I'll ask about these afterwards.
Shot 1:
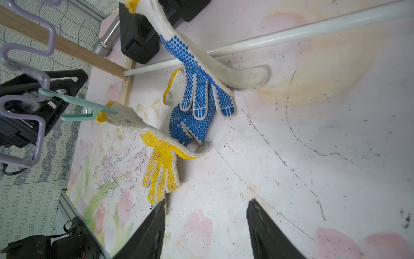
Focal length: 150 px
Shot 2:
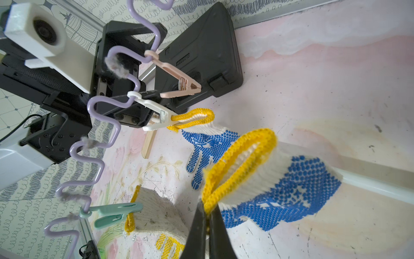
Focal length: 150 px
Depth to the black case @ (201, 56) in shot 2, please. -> Roughly 11.9 inches from the viewpoint.
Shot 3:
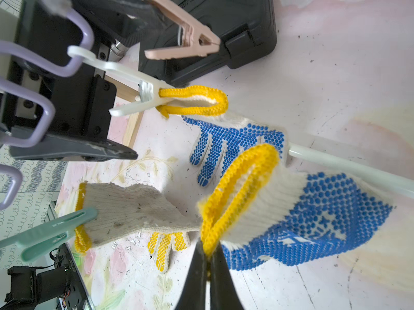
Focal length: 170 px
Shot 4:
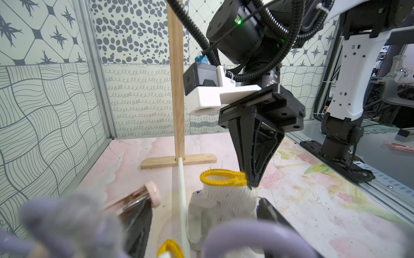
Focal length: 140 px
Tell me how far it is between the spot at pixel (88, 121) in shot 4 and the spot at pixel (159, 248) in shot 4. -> 17.3 inches or so.
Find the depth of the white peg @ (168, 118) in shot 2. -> Close to 7.4 inches.
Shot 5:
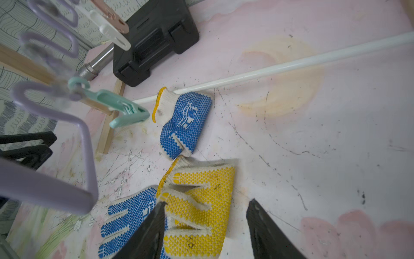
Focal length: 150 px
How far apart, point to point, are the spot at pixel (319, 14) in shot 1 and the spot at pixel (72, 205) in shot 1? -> roughly 32.3 inches
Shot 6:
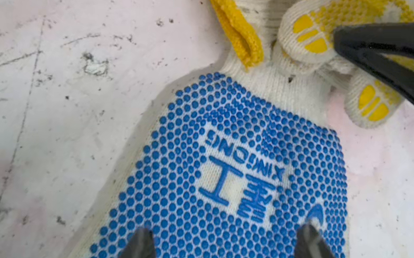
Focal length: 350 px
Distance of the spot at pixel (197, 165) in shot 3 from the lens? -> Close to 11.2 inches.
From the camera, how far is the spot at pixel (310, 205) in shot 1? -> I'd estimate 6.3 inches.
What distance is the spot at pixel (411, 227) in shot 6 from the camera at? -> It's 9.1 inches away.
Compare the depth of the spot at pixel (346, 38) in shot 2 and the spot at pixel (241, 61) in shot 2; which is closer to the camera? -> The spot at pixel (346, 38) in shot 2 is in front.
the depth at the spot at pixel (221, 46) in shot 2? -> 10.8 inches from the camera.
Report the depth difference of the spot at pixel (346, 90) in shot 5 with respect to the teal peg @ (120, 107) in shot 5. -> 1.8 inches behind.
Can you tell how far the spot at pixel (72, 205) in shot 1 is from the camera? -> Looks like 20.8 inches.
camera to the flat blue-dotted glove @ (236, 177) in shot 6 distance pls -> Roughly 7.2 inches.
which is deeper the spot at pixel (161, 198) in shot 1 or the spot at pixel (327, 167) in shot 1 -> The spot at pixel (161, 198) in shot 1, it's more distant.
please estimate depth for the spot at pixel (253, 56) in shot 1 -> Somewhere near 8.8 inches.
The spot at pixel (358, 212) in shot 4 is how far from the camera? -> About 12.4 inches from the camera.
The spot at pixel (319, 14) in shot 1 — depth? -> About 7.2 inches.
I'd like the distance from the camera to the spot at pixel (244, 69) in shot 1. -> 8.9 inches, roughly.
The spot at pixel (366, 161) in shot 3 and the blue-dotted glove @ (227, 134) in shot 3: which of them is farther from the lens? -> That would be the blue-dotted glove @ (227, 134) in shot 3.
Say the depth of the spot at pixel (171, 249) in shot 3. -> The camera is 11.3 inches from the spot at pixel (171, 249) in shot 3.
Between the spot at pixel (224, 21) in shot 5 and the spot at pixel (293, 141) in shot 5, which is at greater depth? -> The spot at pixel (224, 21) in shot 5, it's more distant.
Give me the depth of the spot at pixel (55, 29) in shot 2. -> 5.6 inches or so.
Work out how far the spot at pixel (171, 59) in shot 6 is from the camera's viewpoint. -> The depth is 7.1 inches.
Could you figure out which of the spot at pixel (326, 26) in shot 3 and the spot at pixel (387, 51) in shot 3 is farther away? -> It's the spot at pixel (326, 26) in shot 3.
